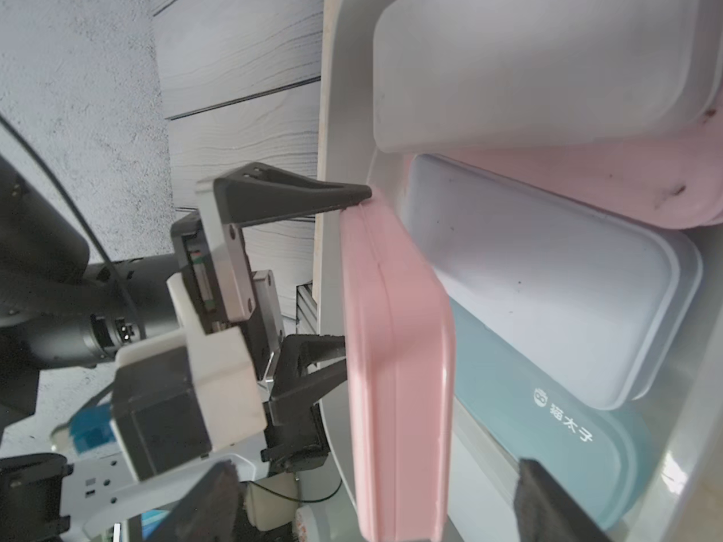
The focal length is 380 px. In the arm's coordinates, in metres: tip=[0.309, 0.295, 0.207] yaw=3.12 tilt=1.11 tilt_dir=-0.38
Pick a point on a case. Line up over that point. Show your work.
Case: pixel (394, 361)
Going straight down, the gripper lands at: (640, 369)
Offset right in the image ≈ -0.016 m
Offset up in the image ≈ 0.017 m
Image right, in the arm's axes = (cos(yaw), sin(yaw)) = (cos(3.12), sin(3.12)) = (-1.000, 0.022)
Image up, in the arm's axes = (-sin(yaw), cos(yaw)) = (-0.022, -1.000)
Move = offset right × image right + offset up × image up = -0.016 × (-1.000, 0.022) + 0.017 × (-0.022, -1.000) = (0.016, -0.017) m
New position = tip + move = (0.309, 0.295) + (0.016, -0.017) = (0.325, 0.278) m
Length of the move = √(0.016² + (-0.017)²) = 0.023 m
Lined up before the move (within 0.02 m)? 0.023 ≥ 0.02, so no
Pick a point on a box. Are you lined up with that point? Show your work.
Box: pixel (346, 63)
Going straight down, the gripper lands at: (640, 369)
Offset right in the image ≈ -0.251 m
Offset up in the image ≈ 0.163 m
Image right, in the arm's axes = (cos(yaw), sin(yaw)) = (cos(3.12), sin(3.12)) = (-1.000, 0.022)
Image up, in the arm's axes = (-sin(yaw), cos(yaw)) = (-0.022, -1.000)
Move = offset right × image right + offset up × image up = -0.251 × (-1.000, 0.022) + 0.163 × (-0.022, -1.000) = (0.247, -0.169) m
New position = tip + move = (0.309, 0.295) + (0.247, -0.169) = (0.556, 0.126) m
Length of the move = √(0.247² + (-0.169)²) = 0.299 m
Lined up (within 0.02 m)? 0.299 ≥ 0.02, so no
